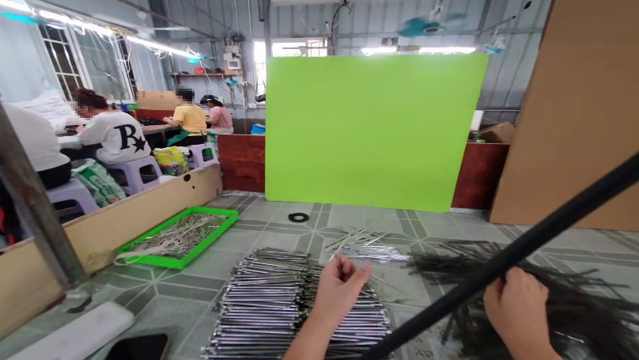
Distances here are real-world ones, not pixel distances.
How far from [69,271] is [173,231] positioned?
21.2 cm

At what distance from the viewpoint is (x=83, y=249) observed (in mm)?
457

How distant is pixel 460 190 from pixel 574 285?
40.5 cm

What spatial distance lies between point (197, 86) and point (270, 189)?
4.191m

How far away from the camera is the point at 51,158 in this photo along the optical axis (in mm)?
1394

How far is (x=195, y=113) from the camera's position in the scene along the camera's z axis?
112.88 inches

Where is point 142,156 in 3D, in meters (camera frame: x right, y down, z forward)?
(-1.712, -0.308, 2.290)

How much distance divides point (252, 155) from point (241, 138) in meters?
0.082

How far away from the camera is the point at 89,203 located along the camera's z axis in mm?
1667

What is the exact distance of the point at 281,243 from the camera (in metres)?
0.627

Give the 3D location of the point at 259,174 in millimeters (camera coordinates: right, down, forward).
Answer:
(-222, -28, 890)

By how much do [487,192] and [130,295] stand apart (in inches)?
40.33

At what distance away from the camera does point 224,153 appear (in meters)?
0.875

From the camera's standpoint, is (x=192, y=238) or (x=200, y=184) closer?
(x=192, y=238)

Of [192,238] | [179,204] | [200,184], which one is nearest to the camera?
[192,238]

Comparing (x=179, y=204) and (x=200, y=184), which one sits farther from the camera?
(x=200, y=184)

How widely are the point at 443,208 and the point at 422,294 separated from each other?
0.451m

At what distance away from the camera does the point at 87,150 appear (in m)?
2.218

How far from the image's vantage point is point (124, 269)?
518 millimetres

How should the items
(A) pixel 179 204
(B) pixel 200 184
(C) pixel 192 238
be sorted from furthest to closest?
(B) pixel 200 184 → (A) pixel 179 204 → (C) pixel 192 238

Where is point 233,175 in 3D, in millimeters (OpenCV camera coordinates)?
(-325, -25, 911)

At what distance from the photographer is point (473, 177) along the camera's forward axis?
824 millimetres
